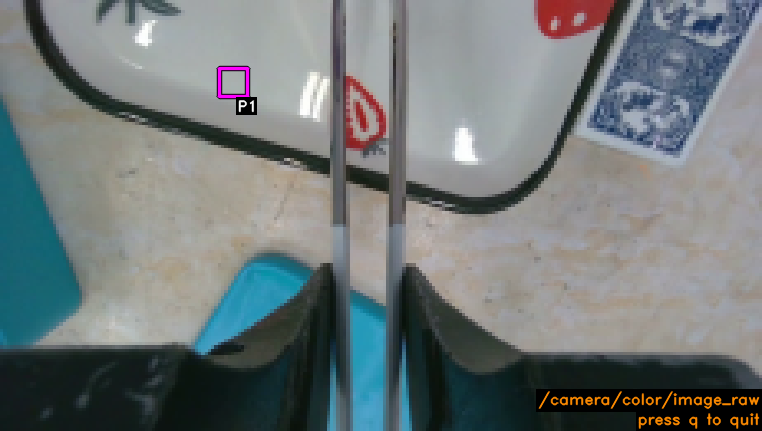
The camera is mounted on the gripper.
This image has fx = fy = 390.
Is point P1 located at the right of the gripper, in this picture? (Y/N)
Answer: N.
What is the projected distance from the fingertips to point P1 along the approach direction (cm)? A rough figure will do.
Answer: I'd say 10 centimetres.
